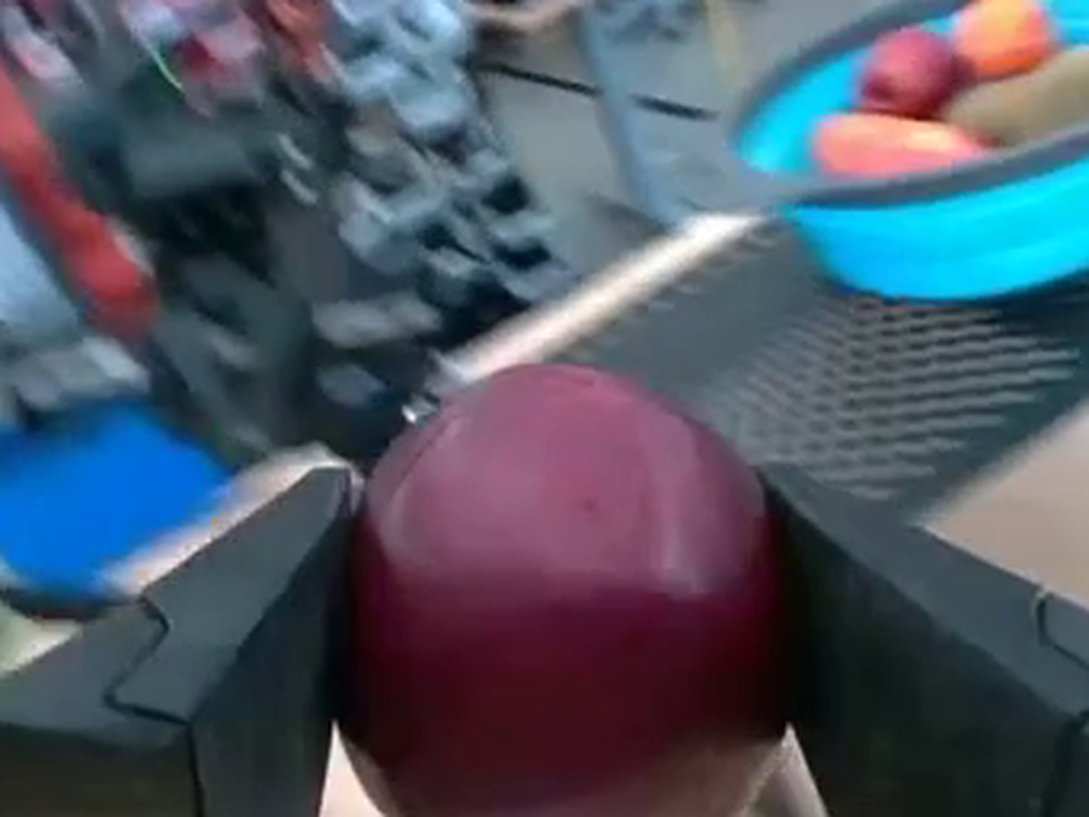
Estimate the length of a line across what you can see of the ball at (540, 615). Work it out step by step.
Real size ≈ 3.7 cm
Edge pixels: (352, 615), (780, 615)
Size in the image = 780 − 352 = 428 px
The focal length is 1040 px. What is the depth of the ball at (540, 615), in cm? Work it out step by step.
Distance from the camera = focal length × real size / size in the image = 1040 × 3.7 / 428 = 9.0 cm
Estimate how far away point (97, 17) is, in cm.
208.1
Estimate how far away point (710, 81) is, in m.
3.23
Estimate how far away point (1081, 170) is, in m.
0.35
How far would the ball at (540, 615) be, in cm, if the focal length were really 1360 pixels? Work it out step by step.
Distance from the camera = focal length × real size / size in the image = 1360 × 3.7 / 428 = 11.8 cm
